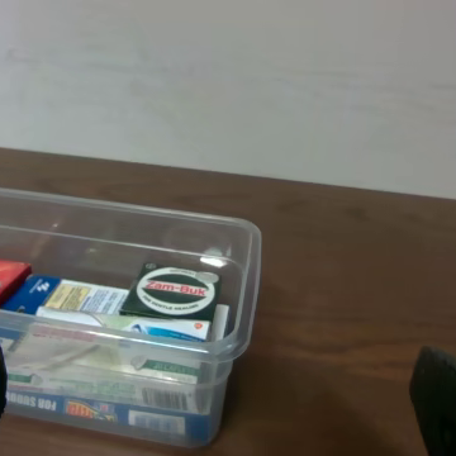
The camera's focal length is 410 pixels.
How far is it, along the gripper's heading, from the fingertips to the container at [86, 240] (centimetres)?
about 23.4cm

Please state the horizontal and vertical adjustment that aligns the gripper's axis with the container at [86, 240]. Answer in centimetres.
10.2cm left / 8.2cm down

